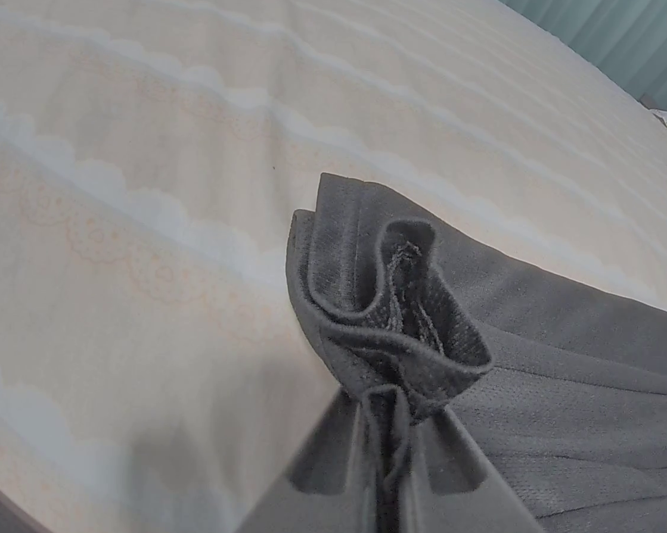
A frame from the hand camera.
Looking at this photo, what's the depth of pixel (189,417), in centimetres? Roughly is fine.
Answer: Around 8 cm.
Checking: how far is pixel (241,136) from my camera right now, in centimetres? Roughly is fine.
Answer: It's roughly 13 cm from the lens.
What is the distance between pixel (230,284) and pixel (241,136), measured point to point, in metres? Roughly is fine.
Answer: Close to 0.07 m.
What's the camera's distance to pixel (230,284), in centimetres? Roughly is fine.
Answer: It's 10 cm away.
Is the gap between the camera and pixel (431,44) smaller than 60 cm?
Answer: Yes
